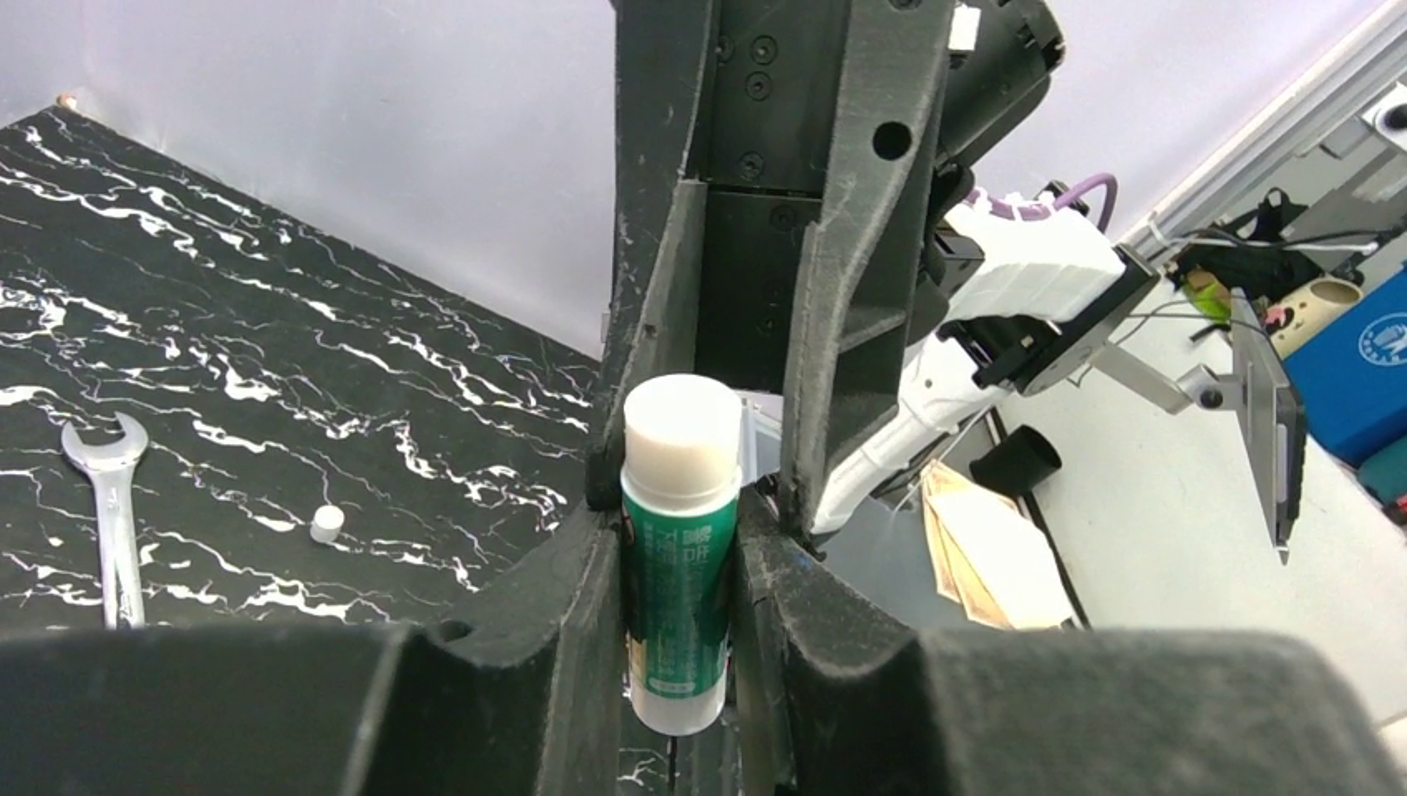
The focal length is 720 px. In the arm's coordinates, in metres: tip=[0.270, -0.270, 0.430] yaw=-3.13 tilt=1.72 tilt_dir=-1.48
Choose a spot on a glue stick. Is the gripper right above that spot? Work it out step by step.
Glue stick: pixel (681, 476)
Going straight down, the gripper lands at: (679, 490)
Offset right in the image ≈ -0.018 m
Offset up in the image ≈ -0.031 m
Image right, in the arm's axes = (cos(yaw), sin(yaw)) = (cos(-3.13), sin(-3.13)) = (-1.000, -0.012)
Image up, in the arm's axes = (-sin(yaw), cos(yaw)) = (0.012, -1.000)
Move = offset right × image right + offset up × image up = -0.018 × (-1.000, -0.012) + (-0.031) × (0.012, -1.000) = (0.018, 0.031) m
New position = tip + move = (0.270, -0.270) + (0.018, 0.031) = (0.288, -0.239) m
Length of the move = √(0.018² + 0.031²) = 0.036 m
Lined up (within 0.02 m)? 0.036 ≥ 0.02, so no
